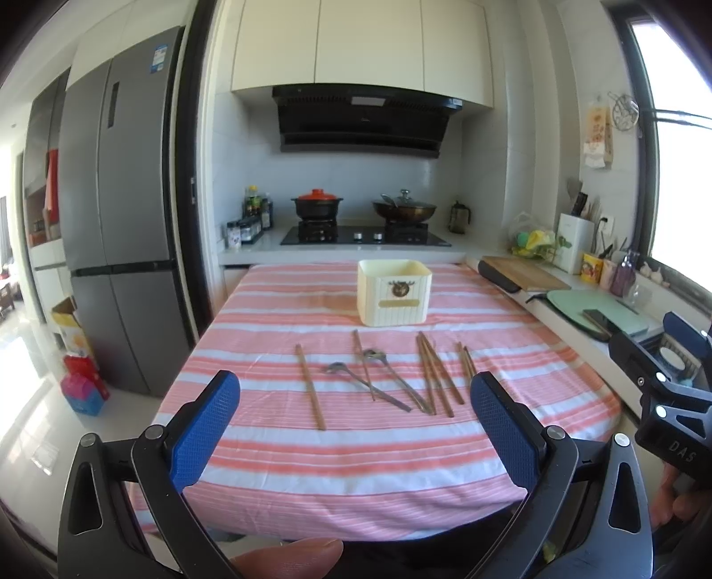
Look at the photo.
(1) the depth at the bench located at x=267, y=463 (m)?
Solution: About 0.294 metres from the camera.
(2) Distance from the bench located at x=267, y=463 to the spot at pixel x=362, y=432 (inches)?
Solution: 5.5 inches or so.
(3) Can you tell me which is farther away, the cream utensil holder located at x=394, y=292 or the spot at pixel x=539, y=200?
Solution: It would be the spot at pixel x=539, y=200.
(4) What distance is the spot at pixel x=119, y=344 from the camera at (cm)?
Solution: 105.3 centimetres or so.
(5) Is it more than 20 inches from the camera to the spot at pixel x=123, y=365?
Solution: Yes.
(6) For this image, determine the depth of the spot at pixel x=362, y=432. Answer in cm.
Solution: That's 35.7 centimetres.
